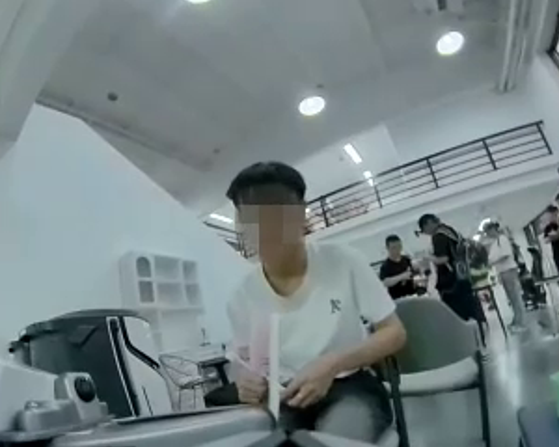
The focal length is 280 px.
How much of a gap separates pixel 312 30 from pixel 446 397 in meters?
5.815

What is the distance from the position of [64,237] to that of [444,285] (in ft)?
11.917

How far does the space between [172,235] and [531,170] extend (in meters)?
6.212

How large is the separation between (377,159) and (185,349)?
673.5cm

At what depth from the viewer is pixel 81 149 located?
2970mm

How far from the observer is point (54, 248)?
2.249 meters

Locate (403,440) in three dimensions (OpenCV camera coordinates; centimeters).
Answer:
(31.6, 53.3, 53.0)

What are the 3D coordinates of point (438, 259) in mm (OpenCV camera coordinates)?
(1498, 291, 2411)

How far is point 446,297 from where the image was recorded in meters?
2.255

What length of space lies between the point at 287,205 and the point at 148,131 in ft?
21.686

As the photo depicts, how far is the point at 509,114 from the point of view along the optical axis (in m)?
4.793

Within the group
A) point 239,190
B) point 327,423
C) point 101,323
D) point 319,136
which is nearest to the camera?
point 327,423

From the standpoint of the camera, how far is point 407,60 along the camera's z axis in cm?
556.3

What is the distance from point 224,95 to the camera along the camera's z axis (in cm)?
593.8

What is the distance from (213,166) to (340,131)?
3.560 meters

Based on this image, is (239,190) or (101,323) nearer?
(239,190)

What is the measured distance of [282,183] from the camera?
73.3 centimetres

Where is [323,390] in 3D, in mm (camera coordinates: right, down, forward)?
(95, 359, 532)

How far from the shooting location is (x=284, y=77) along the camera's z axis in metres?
5.767

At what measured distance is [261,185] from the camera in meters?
0.721

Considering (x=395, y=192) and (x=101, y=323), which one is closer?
(x=101, y=323)

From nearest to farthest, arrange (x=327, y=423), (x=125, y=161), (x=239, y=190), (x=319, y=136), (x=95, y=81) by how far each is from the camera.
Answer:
1. (x=327, y=423)
2. (x=239, y=190)
3. (x=125, y=161)
4. (x=95, y=81)
5. (x=319, y=136)

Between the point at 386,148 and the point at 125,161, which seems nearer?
the point at 125,161
